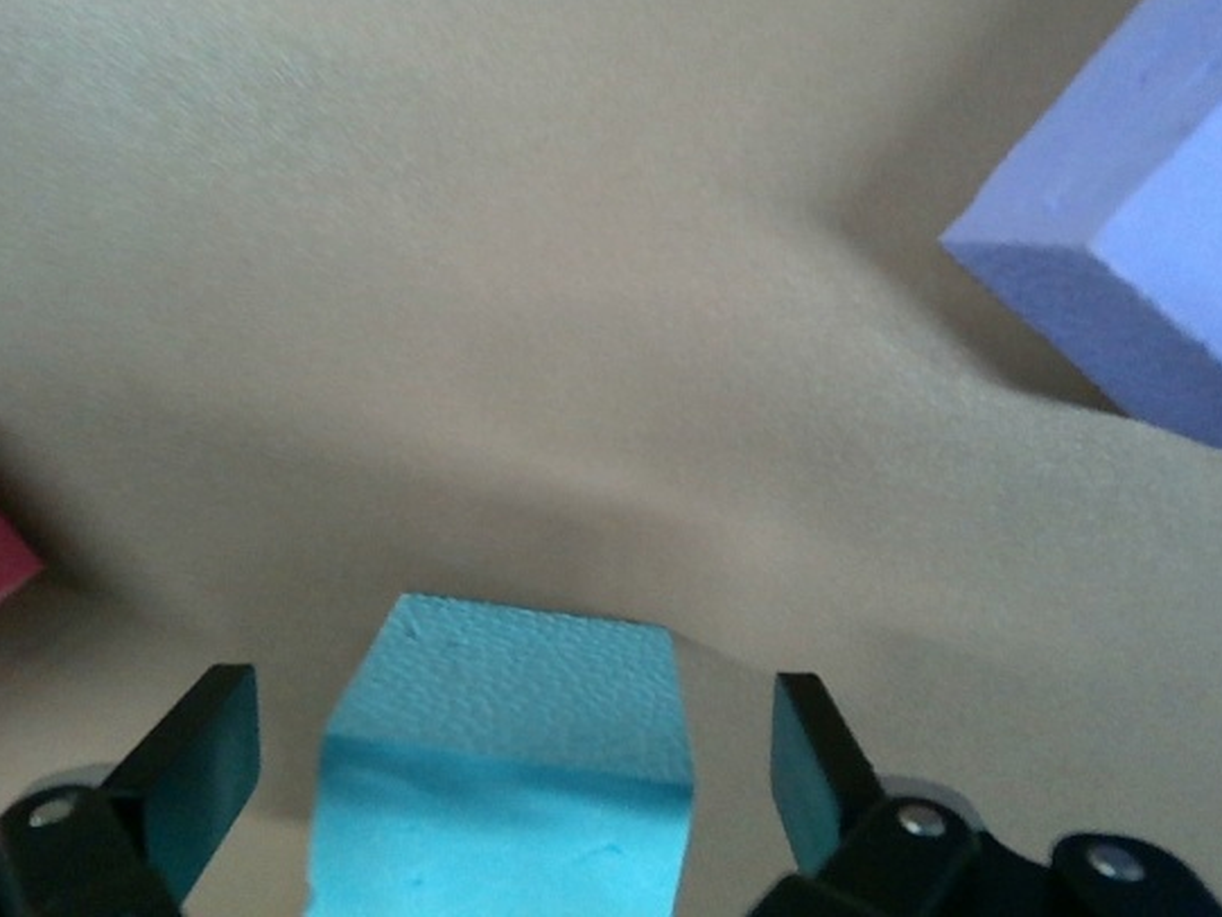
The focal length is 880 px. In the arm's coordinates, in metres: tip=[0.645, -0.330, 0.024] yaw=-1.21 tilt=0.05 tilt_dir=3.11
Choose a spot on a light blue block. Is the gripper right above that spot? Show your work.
Light blue block: at (507, 769)
Going straight down, the gripper lands at: (516, 715)
Offset right in the image ≈ 0.001 m
Offset up in the image ≈ 0.006 m, after correcting for the viewing angle (in raw pixels, the point is below the landing spot)
Image right, in the arm's axes = (cos(yaw), sin(yaw)) = (cos(-1.21), sin(-1.21)) = (0.353, -0.936)
Image up, in the arm's axes = (-sin(yaw), cos(yaw)) = (0.936, 0.353)
Move = offset right · image right + offset up · image up = 0.001 · (0.353, -0.936) + 0.006 · (0.936, 0.353) = (0.006, 0.001) m
New position = tip + move = (0.645, -0.330) + (0.006, 0.001) = (0.651, -0.329) m
Length of the move = √(0.006² + 0.001²) = 0.006 m
Lined up (within 0.02 m)? 0.006 < 0.02, so yes
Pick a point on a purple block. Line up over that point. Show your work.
Purple block: at (1130, 226)
Going straight down, the gripper lands at: (516, 715)
Offset right in the image ≈ 0.089 m
Offset up in the image ≈ 0.087 m
Image right, in the arm's axes = (cos(yaw), sin(yaw)) = (cos(-1.21), sin(-1.21)) = (0.353, -0.936)
Image up, in the arm's axes = (-sin(yaw), cos(yaw)) = (0.936, 0.353)
Move = offset right · image right + offset up · image up = 0.089 · (0.353, -0.936) + 0.087 · (0.936, 0.353) = (0.113, -0.053) m
New position = tip + move = (0.645, -0.330) + (0.113, -0.053) = (0.758, -0.383) m
Length of the move = √(0.113² + (-0.053)²) = 0.125 m
Lined up to begin with (within 0.02 m)? 0.125 ≥ 0.02, so no
